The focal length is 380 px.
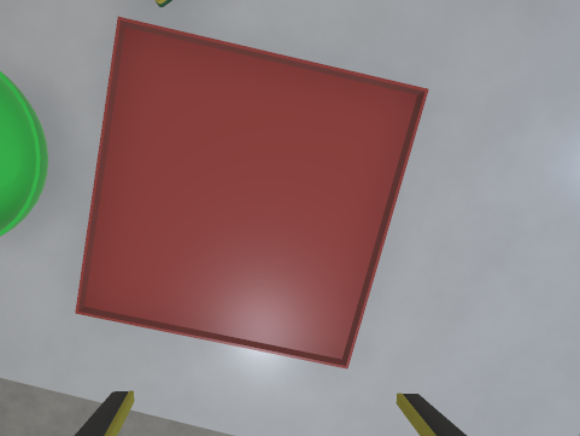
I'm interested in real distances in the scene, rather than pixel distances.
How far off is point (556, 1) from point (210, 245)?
1.191 ft

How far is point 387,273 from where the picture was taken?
0.383 m

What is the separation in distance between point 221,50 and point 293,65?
6.4cm

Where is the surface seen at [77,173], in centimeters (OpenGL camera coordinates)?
(-19.5, 4.1, -33.5)

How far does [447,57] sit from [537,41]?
0.077 meters

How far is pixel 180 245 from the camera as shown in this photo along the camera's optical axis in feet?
1.151

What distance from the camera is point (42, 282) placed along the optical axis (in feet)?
1.113

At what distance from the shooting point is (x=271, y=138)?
0.353 m

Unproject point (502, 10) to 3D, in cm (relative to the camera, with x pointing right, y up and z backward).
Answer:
(17.7, 17.4, -37.2)

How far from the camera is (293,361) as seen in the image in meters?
0.380

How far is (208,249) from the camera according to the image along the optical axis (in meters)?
0.355

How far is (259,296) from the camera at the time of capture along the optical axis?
366mm

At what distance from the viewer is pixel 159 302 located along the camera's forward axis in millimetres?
353
